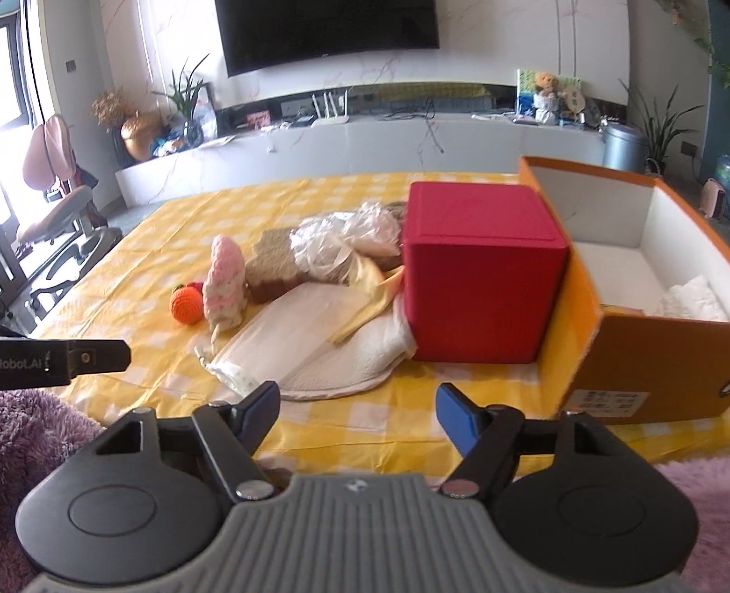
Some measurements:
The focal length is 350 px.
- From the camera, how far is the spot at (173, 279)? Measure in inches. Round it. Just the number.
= 17
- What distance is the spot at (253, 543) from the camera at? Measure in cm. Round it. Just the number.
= 4
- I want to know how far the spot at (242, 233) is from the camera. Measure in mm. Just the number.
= 519
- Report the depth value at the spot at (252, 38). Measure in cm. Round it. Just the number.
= 148
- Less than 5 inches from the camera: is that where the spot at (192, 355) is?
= no
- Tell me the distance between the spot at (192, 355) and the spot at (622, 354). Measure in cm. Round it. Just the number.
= 37
